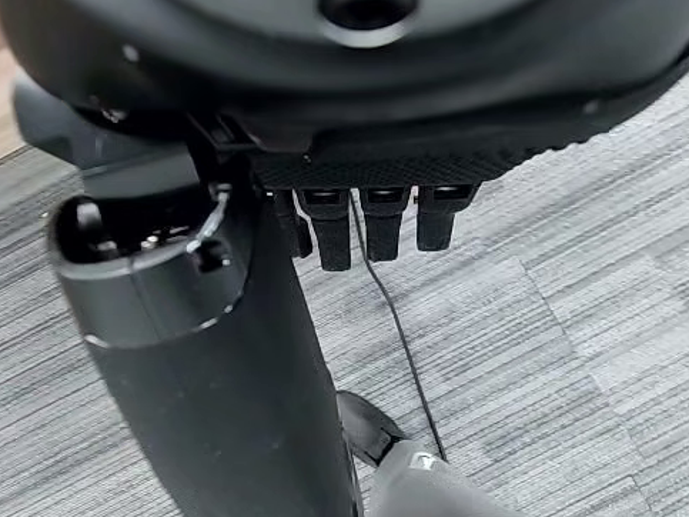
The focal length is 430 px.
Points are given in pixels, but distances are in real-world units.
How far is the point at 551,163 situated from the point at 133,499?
72.2 centimetres

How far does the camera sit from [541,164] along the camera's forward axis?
2.003 ft

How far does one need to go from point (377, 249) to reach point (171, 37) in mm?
119

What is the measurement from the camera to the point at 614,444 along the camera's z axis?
1.692ft

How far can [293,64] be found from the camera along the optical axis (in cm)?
4.8

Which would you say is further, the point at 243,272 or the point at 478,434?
the point at 478,434

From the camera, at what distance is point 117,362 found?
60mm

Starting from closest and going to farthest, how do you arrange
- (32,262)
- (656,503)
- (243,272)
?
(243,272) < (656,503) < (32,262)

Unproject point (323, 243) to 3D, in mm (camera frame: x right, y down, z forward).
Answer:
(-7, -5, 145)

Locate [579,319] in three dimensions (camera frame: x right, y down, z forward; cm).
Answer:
(30.0, 7.8, 55.3)

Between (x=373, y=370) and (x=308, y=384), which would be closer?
(x=308, y=384)

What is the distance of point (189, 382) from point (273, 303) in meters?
0.017

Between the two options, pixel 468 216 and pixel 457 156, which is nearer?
pixel 457 156

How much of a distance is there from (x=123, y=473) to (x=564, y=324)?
0.612 meters

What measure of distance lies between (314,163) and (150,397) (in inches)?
1.75

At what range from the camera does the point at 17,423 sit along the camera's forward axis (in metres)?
0.575

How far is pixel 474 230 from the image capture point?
0.594 metres

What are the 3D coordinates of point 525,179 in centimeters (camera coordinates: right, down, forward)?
(24.6, -10.6, 60.7)

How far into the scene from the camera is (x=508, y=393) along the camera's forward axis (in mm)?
537

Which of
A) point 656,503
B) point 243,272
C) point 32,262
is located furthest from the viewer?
point 32,262

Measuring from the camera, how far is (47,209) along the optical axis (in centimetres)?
64.8

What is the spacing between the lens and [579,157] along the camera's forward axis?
60.9cm

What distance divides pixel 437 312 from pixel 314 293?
167 mm
